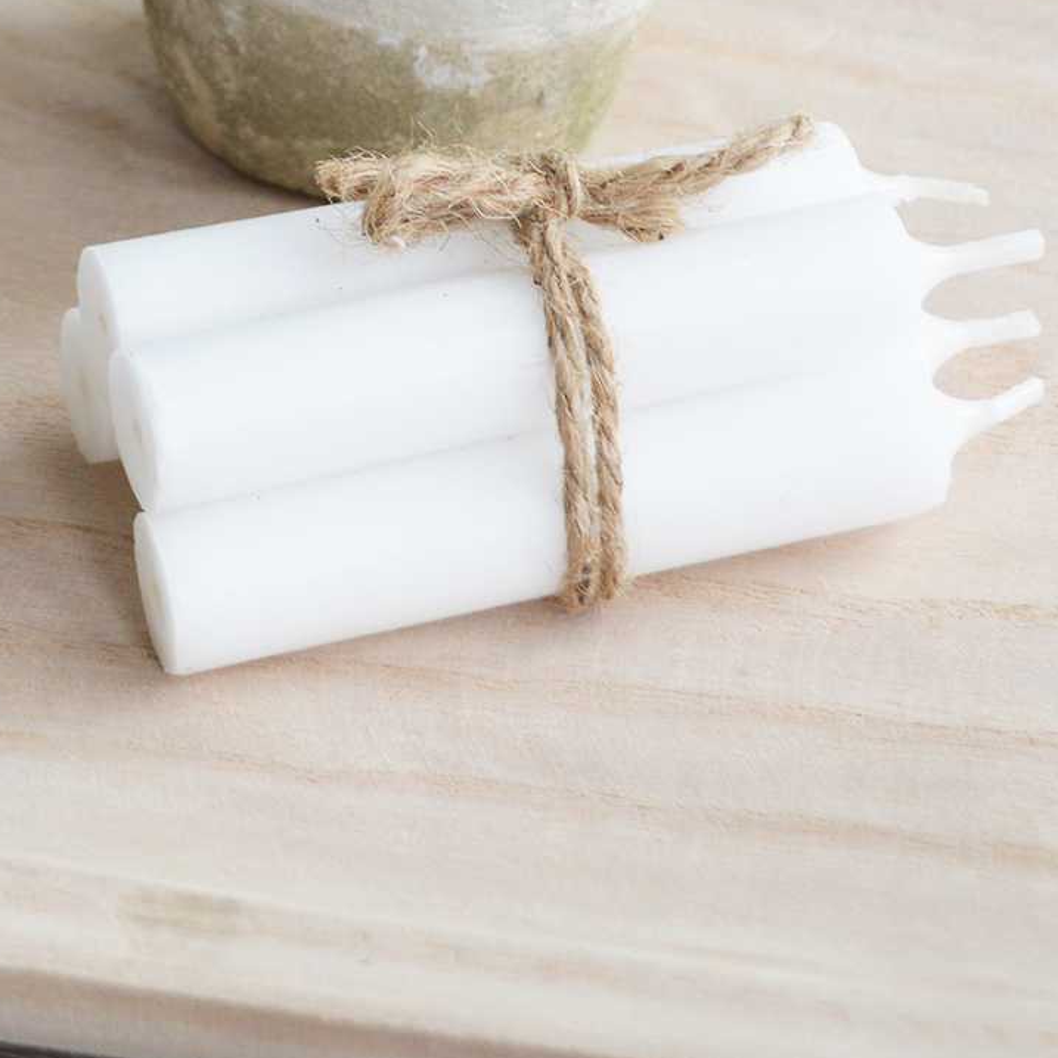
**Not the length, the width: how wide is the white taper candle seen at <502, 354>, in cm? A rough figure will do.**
That'd be about 2 cm.

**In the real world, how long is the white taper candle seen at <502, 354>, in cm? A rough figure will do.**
Around 12 cm long.

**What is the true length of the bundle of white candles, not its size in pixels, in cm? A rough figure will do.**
I'd put the bundle of white candles at 12 cm.

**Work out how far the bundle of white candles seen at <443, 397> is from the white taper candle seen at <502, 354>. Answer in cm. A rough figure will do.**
About 1 cm, straight-line.

